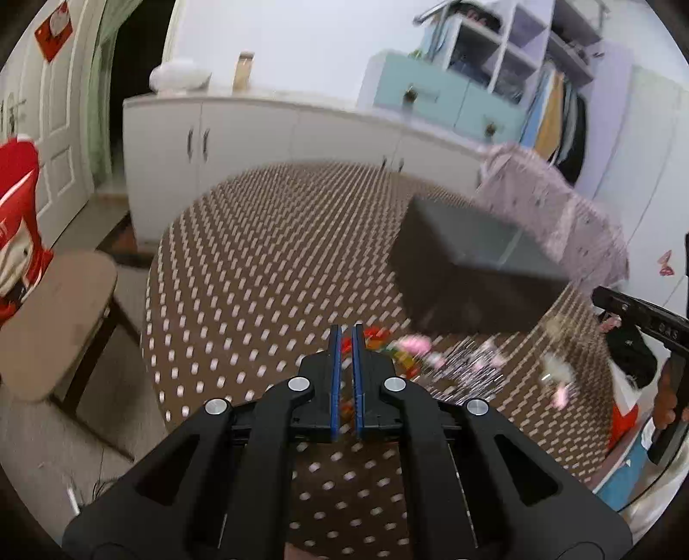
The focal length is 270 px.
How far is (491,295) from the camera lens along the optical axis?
16.0 centimetres

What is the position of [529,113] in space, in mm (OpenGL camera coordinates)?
(869, 732, -885)

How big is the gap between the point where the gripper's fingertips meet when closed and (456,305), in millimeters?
79

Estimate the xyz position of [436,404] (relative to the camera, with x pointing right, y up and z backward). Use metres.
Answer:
(0.026, -0.039, -0.066)

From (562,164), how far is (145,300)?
1605 mm

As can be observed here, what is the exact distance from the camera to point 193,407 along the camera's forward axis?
101 millimetres

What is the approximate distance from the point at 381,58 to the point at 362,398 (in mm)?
1149

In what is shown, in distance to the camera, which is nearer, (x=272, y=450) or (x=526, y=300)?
(x=272, y=450)

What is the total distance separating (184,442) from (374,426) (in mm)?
50

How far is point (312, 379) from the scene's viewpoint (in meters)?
0.08

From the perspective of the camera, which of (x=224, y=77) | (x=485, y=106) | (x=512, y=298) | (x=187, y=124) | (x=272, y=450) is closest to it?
(x=272, y=450)

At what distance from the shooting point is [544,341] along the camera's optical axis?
20.2 centimetres

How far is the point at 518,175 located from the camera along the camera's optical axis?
0.86 meters

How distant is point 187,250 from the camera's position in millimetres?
184

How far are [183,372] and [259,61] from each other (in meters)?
1.43

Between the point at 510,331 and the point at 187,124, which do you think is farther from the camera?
the point at 187,124

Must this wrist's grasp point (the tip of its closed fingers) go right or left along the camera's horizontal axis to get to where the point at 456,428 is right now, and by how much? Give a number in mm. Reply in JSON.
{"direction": "right", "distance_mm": 32}

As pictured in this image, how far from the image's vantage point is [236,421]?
0.06 m

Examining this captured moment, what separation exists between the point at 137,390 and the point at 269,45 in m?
1.55

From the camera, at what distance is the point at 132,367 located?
0.64 metres

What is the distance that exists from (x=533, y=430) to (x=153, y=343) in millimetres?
253

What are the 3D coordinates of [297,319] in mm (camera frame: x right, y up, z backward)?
(-31, -34, -165)

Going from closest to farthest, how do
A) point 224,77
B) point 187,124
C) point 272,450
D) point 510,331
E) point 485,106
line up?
1. point 272,450
2. point 510,331
3. point 187,124
4. point 485,106
5. point 224,77

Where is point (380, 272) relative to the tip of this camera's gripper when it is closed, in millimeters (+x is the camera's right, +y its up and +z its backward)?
(29, 30, -96)

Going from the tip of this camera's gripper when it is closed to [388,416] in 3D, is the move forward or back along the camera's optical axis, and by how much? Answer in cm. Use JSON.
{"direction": "back", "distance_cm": 6.5}

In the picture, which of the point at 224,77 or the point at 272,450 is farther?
the point at 224,77

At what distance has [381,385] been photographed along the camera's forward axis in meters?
0.07
